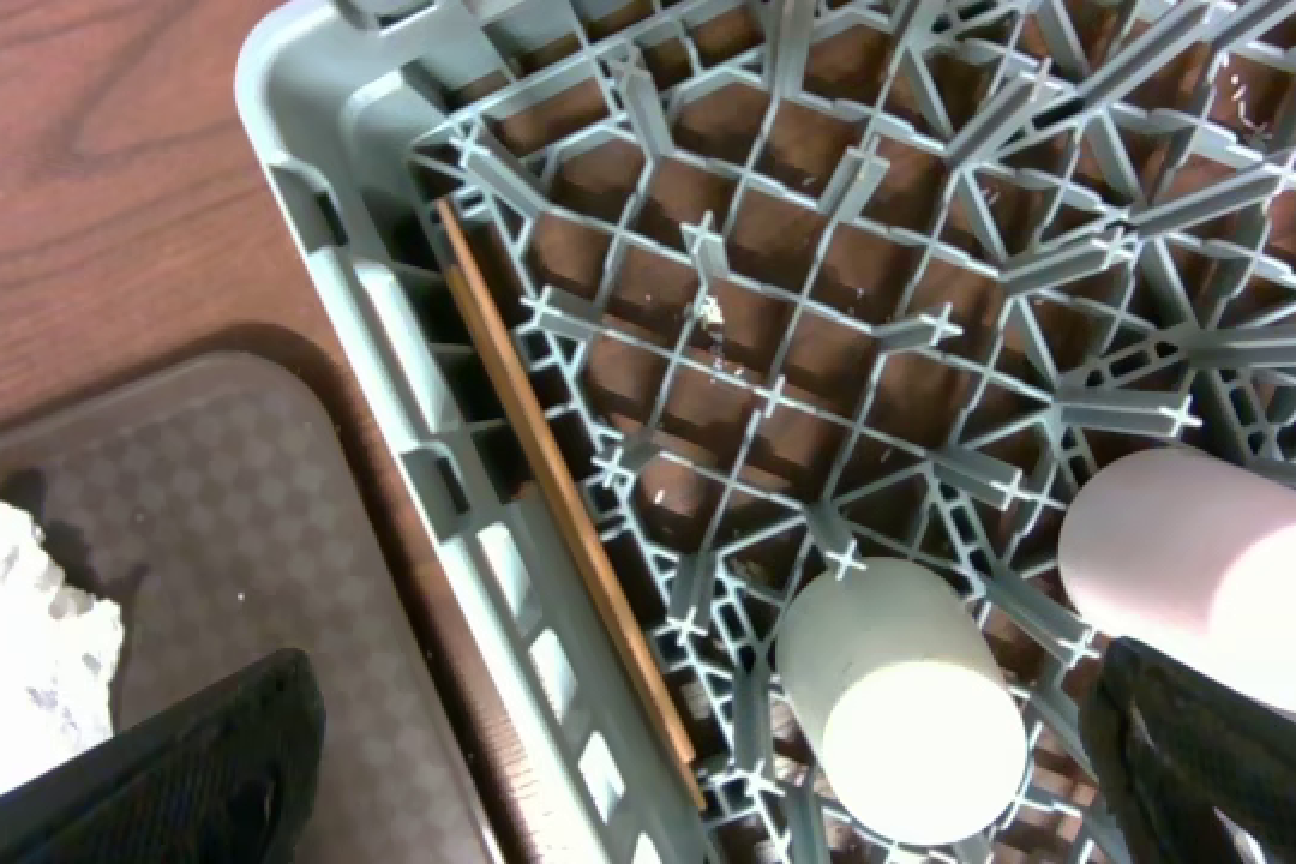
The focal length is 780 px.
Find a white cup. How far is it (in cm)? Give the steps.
Pixel: (908, 718)
Edge pixels: (812, 747), (990, 658)
Span in the image = √((990 − 812)² + (747 − 658)²) = 199 px
True span ≈ 5.9 cm
Depth = focal length × true span ÷ span in the image = 780 × 5.9 ÷ 199 = 23.1 cm
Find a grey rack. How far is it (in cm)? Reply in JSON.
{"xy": [1174, 327], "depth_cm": 29.7}
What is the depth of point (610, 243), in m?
0.321
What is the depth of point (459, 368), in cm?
29.5
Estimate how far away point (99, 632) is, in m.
0.339
